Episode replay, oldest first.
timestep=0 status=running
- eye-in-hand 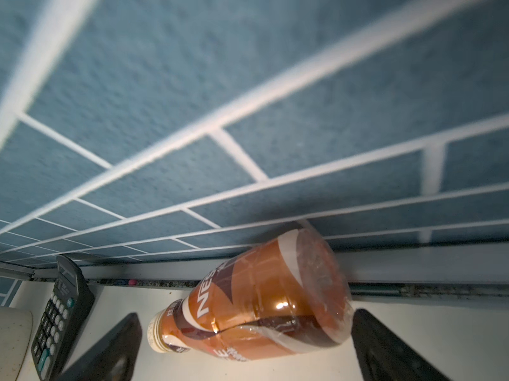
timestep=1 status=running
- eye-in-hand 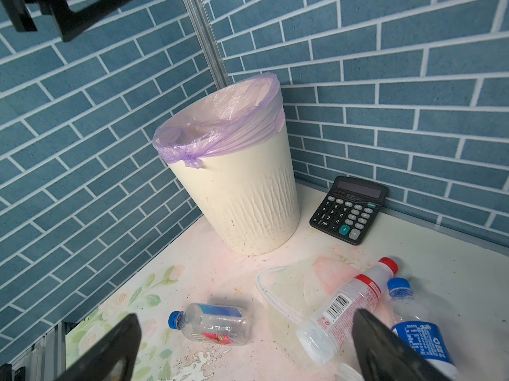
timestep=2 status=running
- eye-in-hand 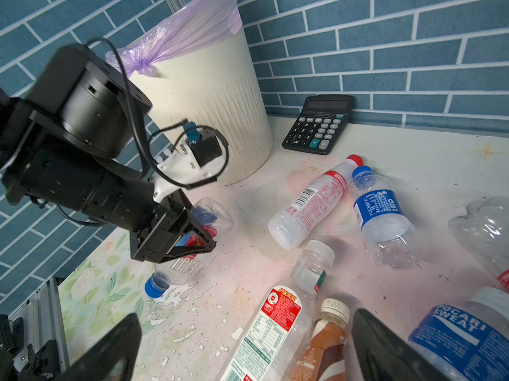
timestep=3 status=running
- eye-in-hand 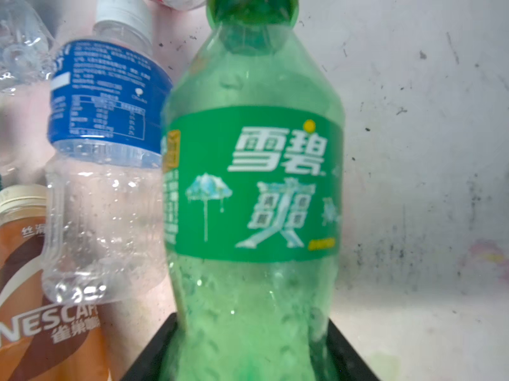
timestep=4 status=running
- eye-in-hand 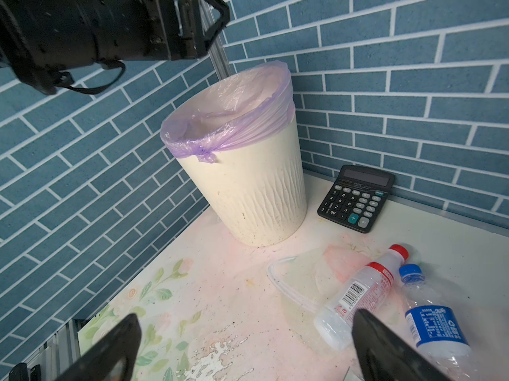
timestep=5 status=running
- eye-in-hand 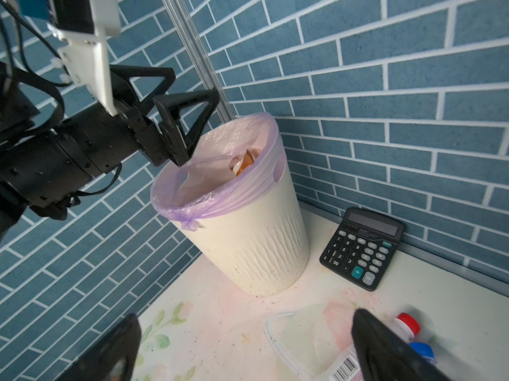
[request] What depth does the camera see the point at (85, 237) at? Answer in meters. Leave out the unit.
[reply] 0.508
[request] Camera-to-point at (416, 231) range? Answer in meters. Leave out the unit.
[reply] 0.443
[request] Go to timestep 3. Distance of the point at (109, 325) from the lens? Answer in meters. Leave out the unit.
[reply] 0.156
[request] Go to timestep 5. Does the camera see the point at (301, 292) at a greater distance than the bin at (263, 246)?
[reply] yes
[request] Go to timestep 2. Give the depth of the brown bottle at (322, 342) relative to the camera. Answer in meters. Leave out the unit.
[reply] 0.232
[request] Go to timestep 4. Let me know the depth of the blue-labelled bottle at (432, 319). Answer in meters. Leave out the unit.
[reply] 0.289
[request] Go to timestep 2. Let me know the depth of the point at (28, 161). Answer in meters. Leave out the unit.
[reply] 0.159
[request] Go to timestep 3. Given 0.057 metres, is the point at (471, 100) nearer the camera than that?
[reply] no
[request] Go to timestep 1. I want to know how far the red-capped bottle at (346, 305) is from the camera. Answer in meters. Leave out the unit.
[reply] 0.329
